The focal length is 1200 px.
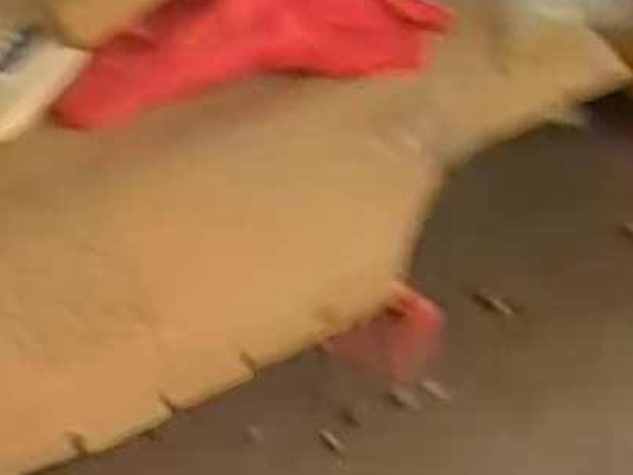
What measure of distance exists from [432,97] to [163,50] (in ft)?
1.000

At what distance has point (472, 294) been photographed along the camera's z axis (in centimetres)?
144.1

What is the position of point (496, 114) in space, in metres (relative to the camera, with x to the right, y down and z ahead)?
(0.199, -0.137, 1.362)

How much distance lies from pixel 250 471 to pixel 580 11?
2.382 feet

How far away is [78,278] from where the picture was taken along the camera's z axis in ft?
3.829

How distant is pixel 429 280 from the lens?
1.420 metres

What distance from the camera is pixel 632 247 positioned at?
1.521 m

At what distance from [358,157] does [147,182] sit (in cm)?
23.6

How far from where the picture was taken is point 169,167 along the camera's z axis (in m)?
1.243

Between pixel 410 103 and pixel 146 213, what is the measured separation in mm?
332

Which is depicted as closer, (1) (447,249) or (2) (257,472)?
(2) (257,472)

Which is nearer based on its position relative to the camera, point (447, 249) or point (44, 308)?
point (44, 308)

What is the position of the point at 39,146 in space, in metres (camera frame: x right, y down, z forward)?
(-0.292, -0.096, 1.243)

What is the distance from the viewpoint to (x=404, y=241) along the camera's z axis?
1311mm

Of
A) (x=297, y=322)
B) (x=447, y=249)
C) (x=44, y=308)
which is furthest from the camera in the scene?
(x=447, y=249)

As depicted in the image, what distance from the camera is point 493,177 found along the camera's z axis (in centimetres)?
148.4

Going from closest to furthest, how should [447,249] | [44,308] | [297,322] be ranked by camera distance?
[44,308] < [297,322] < [447,249]

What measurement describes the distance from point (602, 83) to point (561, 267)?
0.746 ft

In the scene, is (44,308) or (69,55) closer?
(44,308)

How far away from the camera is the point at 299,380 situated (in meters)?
1.284

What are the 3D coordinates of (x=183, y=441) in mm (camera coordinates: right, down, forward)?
(-136, 208, 1225)

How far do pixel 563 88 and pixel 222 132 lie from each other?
40.0cm

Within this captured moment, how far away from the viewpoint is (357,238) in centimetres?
127.8
